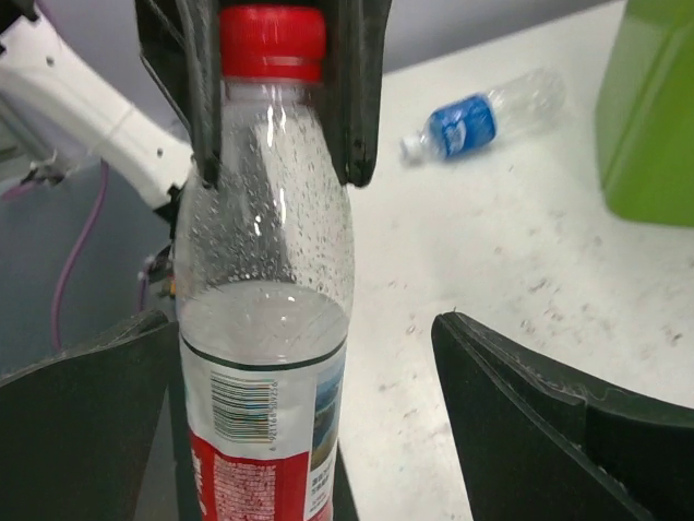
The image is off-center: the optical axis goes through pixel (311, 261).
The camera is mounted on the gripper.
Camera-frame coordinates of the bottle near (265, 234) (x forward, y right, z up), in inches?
[5.2, -0.5, 0.3]
